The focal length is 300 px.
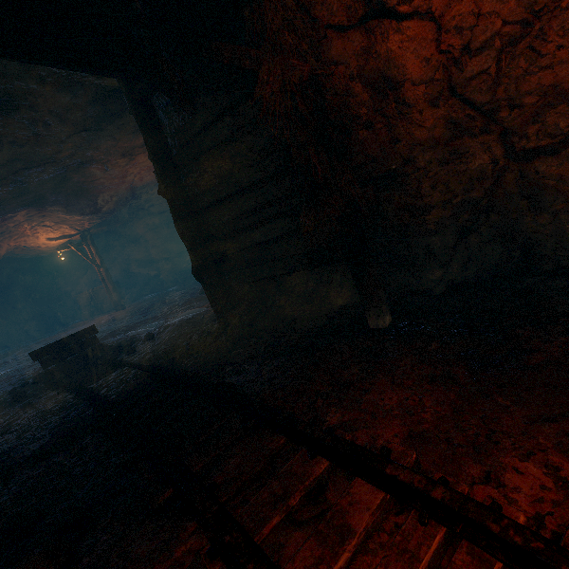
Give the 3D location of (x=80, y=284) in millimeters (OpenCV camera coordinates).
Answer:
(-15529, 50, 23064)

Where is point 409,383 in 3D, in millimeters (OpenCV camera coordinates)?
(955, 760, 2319)

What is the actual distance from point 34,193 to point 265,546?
11849 mm

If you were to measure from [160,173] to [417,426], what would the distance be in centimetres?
463

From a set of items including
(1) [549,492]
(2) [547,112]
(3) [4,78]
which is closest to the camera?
(1) [549,492]

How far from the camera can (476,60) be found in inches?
109

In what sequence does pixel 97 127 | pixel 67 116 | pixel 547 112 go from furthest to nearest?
pixel 97 127, pixel 67 116, pixel 547 112

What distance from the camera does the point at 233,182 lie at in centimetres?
436

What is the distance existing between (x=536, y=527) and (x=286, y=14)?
3998 millimetres

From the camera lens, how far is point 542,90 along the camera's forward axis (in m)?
2.67

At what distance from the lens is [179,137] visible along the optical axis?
4.63 m

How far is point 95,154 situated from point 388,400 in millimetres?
9365

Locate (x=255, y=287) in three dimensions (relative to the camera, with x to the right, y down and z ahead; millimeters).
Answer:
(-469, 57, 4926)

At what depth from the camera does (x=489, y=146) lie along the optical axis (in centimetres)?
306

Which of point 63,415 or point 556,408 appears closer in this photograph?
point 556,408

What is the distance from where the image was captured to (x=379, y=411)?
2151 mm

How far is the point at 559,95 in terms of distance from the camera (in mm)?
2633

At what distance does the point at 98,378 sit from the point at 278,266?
12.4 ft

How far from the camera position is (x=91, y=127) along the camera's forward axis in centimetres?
683

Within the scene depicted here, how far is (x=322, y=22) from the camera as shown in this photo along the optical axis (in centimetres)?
305

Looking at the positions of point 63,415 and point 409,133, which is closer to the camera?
point 409,133

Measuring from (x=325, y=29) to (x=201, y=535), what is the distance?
14.1 ft

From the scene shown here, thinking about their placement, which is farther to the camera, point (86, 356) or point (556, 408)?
point (86, 356)
